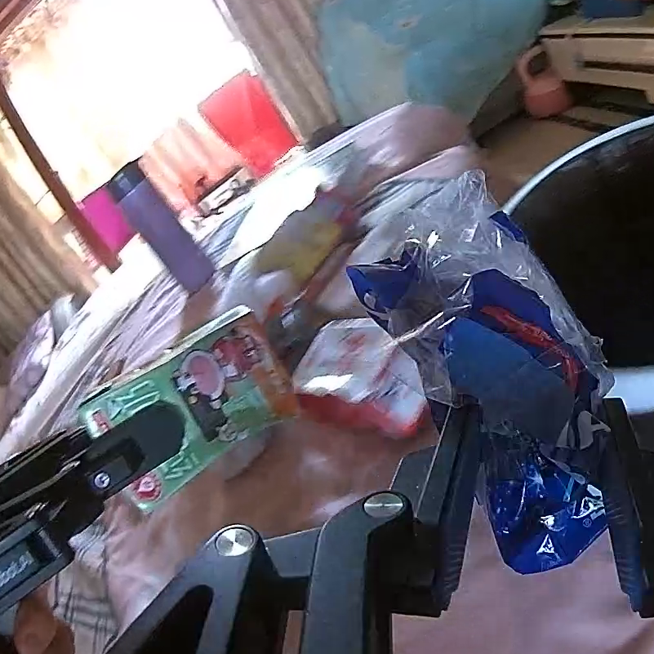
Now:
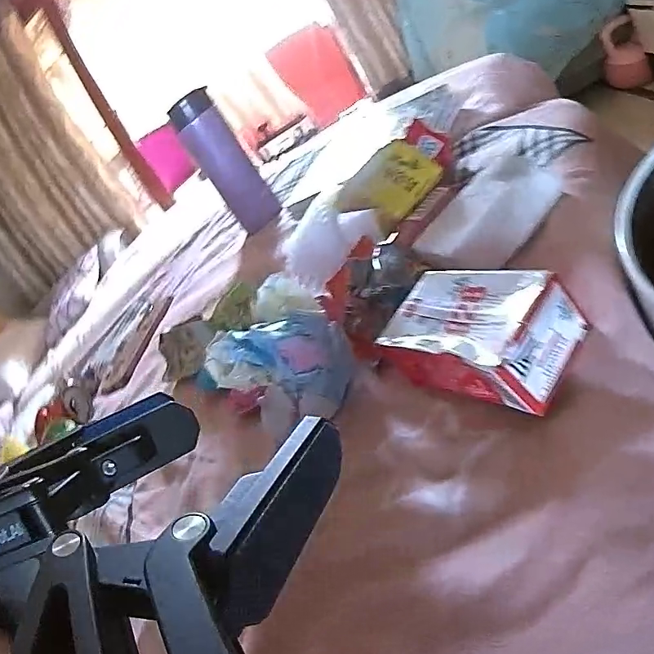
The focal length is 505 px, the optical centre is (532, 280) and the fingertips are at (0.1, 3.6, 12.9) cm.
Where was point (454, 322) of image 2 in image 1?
[341, 368]
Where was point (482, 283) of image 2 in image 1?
[363, 332]
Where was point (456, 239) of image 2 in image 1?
[349, 294]
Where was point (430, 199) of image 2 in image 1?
[332, 257]
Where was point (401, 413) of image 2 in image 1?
[311, 447]
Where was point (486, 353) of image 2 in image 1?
[360, 390]
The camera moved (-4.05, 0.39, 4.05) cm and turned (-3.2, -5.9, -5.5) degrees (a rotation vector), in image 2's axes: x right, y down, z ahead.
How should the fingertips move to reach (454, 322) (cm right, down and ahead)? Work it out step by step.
In image 1: (341, 368)
Lens distortion: too large to triangulate
Estimated depth ≈ 20.0 cm
Right of the camera = (x - centre x) × depth / focal length = (454 - 532) × 20.0 / 505 = -3.1 cm
Down from the camera = (y - centre y) × depth / focal length = (322 - 280) × 20.0 / 505 = 1.7 cm
From the fingertips = (right, down, depth) - fingertips = (-3.1, 1.7, 20.0) - (0.1, 3.6, 12.9) = (-3.2, -1.9, 7.1) cm
Would the fingertips close on that exact spot? no
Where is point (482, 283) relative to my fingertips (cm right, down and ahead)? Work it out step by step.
In image 1: (363, 332)
Lens distortion: too large to triangulate
Estimated depth ≈ 21.1 cm
Right of the camera = (x - centre x) × depth / focal length = (482 - 532) × 21.1 / 505 = -2.1 cm
Down from the camera = (y - centre y) × depth / focal length = (283 - 280) × 21.1 / 505 = 0.1 cm
From the fingertips = (right, down, depth) - fingertips = (-2.1, 0.1, 21.1) - (0.1, 3.6, 12.9) = (-2.2, -3.5, 8.2) cm
Would the fingertips close on that exact spot? no
